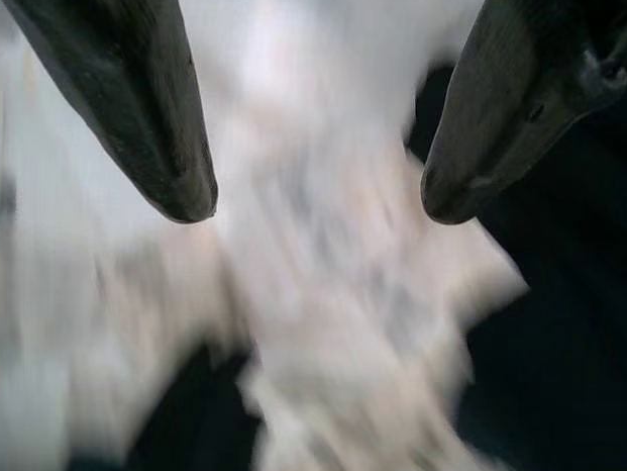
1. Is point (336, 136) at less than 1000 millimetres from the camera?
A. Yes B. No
A. Yes
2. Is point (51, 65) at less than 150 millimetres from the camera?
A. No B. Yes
B. Yes
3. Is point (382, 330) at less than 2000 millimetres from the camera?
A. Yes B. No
A. Yes
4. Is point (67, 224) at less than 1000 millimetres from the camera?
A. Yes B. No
A. Yes
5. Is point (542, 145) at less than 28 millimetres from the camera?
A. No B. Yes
A. No
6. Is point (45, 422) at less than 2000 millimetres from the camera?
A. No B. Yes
B. Yes
